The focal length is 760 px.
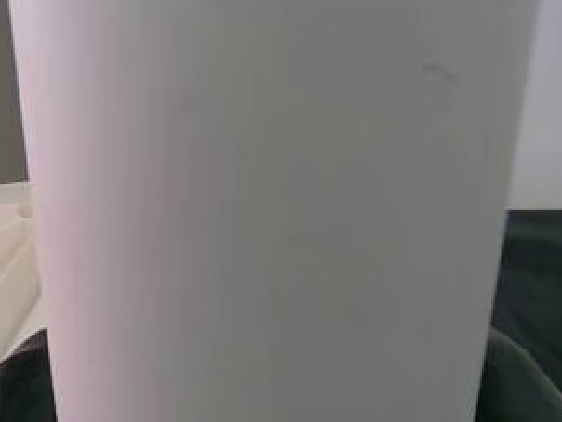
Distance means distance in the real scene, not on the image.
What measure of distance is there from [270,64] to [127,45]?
0.034 ft

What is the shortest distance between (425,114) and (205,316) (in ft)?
0.07

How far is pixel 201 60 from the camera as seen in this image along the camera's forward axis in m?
0.05

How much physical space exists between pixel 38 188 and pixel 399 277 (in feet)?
0.09

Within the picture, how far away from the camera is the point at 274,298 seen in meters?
0.05

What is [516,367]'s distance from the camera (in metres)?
0.07

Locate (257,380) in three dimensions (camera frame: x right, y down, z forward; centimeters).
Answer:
(-0.2, 1.2, 5.4)

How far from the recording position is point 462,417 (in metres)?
0.06

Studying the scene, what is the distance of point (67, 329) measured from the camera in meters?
0.06

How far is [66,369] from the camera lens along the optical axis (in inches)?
2.30

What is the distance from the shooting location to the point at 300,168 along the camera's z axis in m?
0.05

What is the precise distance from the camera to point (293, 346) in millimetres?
54

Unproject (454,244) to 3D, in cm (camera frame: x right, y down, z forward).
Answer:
(1.3, 0.3, 5.8)

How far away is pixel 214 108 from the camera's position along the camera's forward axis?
53 millimetres

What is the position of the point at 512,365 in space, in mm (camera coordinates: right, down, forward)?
(21, 14, 71)
